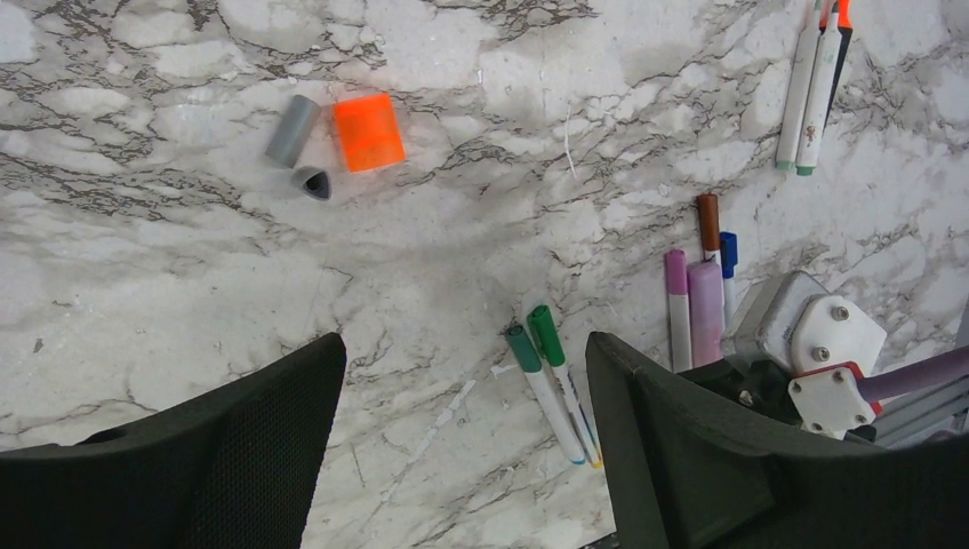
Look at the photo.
**Question:** Farther from the gripper's fingertips: the green cap at (539, 319) or the blue cap at (728, 239)?
**Answer:** the blue cap

**Question:** Determine which of the orange cap at (365, 117) and the lilac cap at (678, 286) is closer to the gripper's fingertips and name it.
**Answer:** the orange cap

